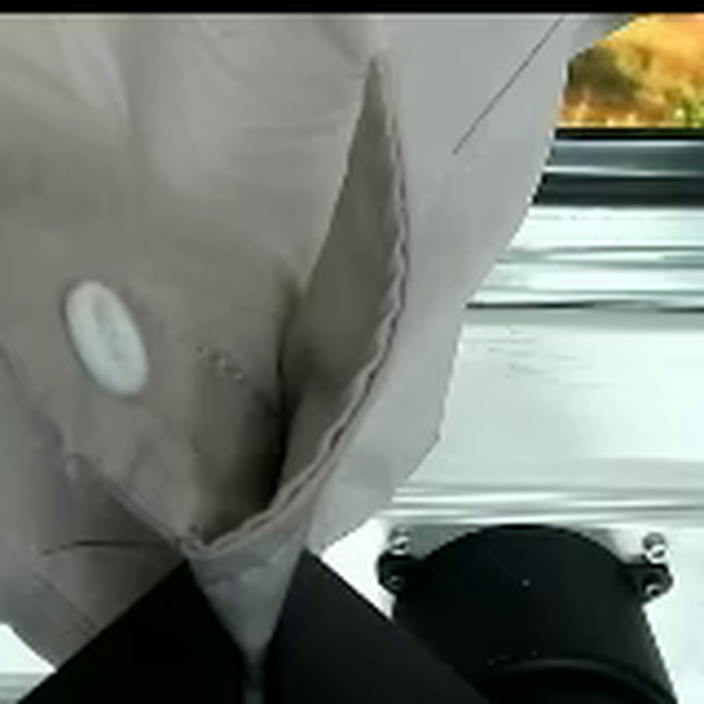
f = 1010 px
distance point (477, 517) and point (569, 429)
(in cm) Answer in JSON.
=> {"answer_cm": 5.3}
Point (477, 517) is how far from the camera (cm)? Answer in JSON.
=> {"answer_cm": 42.1}
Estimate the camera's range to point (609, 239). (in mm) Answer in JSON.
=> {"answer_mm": 366}
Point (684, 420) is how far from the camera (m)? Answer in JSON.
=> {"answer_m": 0.401}
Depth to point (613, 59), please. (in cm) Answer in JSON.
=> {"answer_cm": 33.9}
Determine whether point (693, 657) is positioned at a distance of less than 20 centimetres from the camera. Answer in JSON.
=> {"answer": false}
